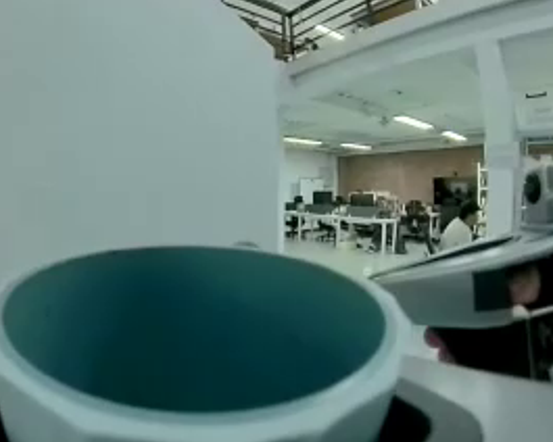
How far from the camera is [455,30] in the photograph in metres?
2.621

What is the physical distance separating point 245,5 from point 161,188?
419.5cm

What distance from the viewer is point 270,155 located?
1956 millimetres

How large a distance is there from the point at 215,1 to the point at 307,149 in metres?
5.751

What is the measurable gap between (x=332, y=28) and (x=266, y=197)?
12.086 ft

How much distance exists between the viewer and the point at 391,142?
761.4 cm

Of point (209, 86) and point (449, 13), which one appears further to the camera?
point (449, 13)

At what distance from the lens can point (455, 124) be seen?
6.369 meters

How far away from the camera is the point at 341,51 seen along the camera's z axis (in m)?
3.445

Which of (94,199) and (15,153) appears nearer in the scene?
(15,153)

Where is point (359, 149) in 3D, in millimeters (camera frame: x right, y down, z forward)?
(2028, -1680, 7619)

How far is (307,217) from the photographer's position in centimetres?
742.0

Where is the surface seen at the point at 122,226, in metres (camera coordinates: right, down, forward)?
(-0.696, 0.033, 1.317)

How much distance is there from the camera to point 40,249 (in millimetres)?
1059

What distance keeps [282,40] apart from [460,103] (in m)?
3.143

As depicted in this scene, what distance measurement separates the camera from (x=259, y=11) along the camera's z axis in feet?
13.600

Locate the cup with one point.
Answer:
(190,430)

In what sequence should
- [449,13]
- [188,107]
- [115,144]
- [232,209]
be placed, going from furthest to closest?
[449,13] > [232,209] > [188,107] > [115,144]
